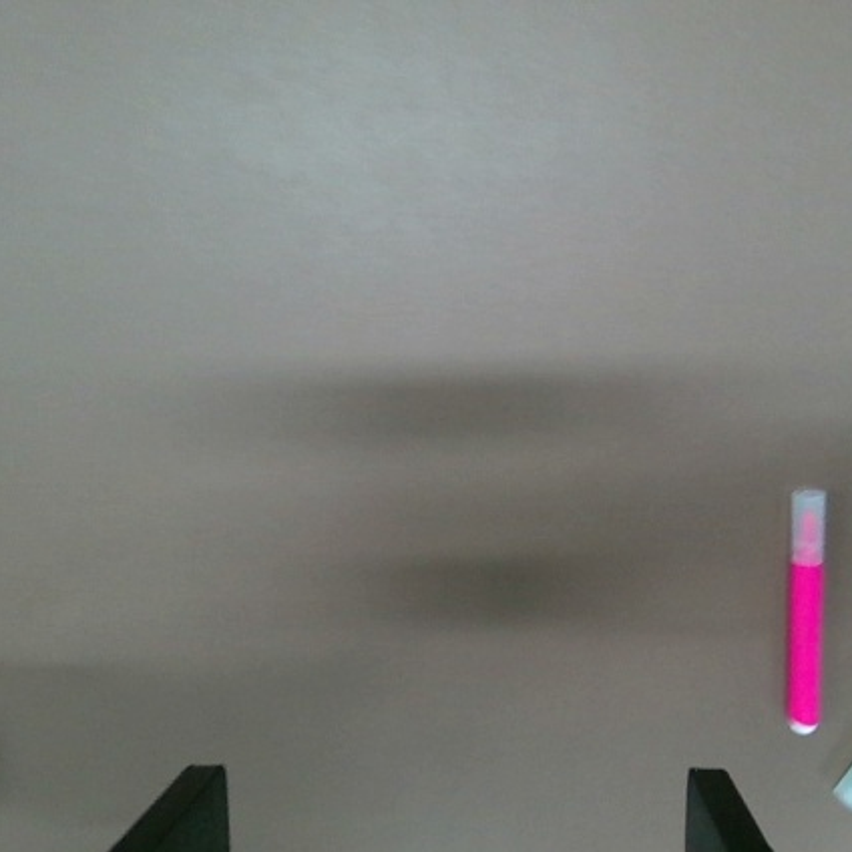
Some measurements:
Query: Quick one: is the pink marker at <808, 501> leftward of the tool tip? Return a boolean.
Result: false
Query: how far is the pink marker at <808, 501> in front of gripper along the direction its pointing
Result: approx. 8.6in
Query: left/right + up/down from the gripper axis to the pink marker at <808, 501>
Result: right: 6.1in, up: 1.5in
